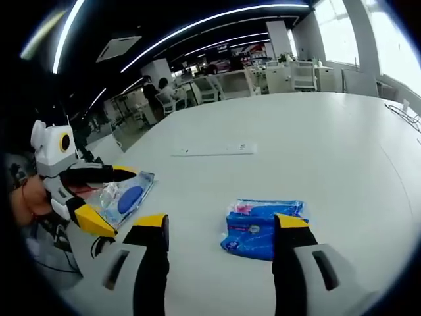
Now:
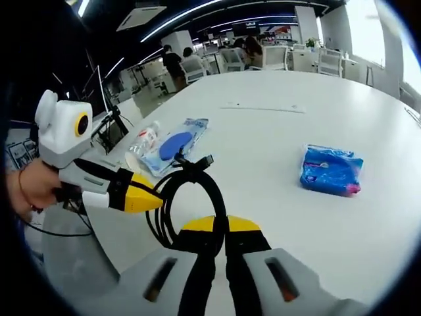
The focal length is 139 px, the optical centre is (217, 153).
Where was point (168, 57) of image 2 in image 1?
[146, 89]
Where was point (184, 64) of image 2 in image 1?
[160, 96]
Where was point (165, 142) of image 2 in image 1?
[122, 195]
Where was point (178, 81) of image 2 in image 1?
[158, 112]
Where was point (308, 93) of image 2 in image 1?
[265, 124]
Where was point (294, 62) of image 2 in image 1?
[267, 81]
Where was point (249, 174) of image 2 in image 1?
[178, 235]
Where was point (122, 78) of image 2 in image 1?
[105, 109]
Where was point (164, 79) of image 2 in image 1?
[144, 111]
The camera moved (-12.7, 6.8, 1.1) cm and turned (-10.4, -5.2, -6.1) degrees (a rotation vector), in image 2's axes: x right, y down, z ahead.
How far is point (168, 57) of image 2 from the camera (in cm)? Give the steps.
In image 1: (146, 89)
Lens distortion: too large to triangulate
Estimated depth ~ 263.3 cm
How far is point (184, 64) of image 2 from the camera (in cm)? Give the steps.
In image 1: (160, 96)
Lens distortion: too large to triangulate
Estimated depth ~ 245.7 cm
